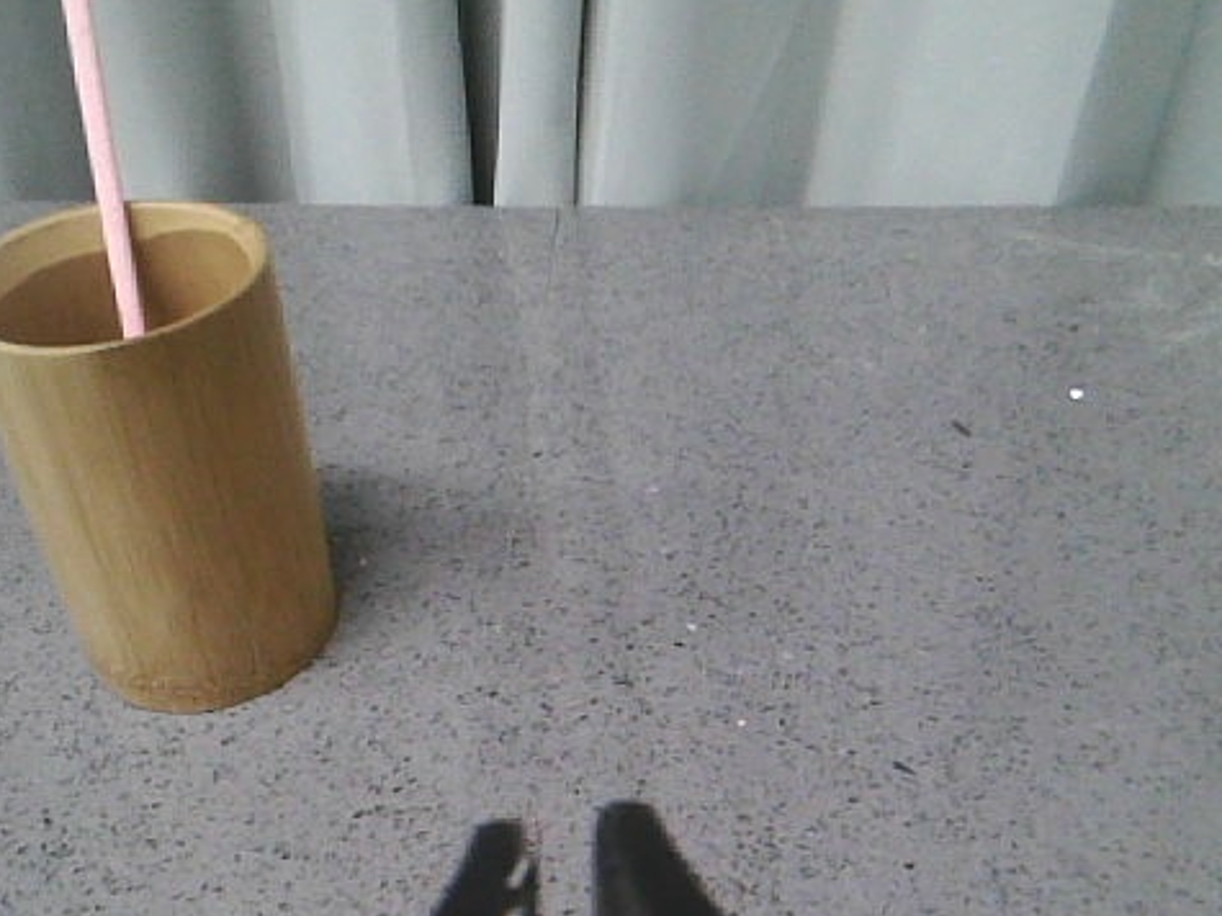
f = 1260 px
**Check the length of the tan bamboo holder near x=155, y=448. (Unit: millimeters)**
148 mm.

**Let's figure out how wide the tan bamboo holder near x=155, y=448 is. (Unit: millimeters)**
76 mm.

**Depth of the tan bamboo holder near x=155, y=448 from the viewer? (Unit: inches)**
12.5 in.

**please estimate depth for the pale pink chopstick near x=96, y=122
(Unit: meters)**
0.343 m.

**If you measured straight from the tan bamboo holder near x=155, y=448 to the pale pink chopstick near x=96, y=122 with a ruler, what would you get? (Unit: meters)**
0.096 m.

